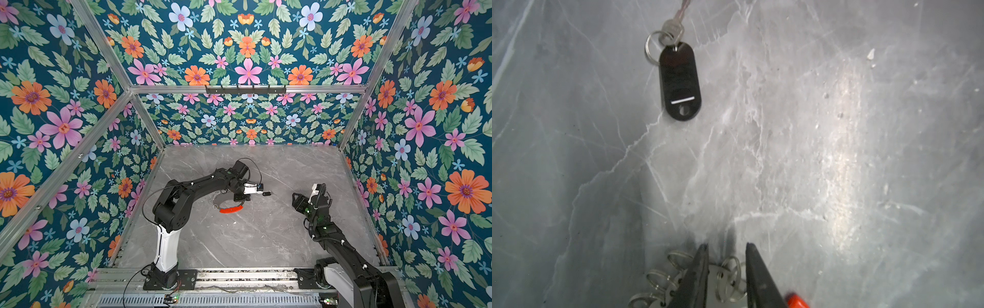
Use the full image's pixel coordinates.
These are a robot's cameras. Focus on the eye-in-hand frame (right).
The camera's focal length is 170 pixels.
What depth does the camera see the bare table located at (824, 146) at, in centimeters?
10.5
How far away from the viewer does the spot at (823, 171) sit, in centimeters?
10.6
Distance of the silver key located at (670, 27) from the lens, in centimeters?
10.7
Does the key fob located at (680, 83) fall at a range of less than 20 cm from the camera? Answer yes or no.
yes
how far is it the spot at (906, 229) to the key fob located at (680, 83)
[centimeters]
15.9
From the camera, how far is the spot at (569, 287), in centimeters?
12.3
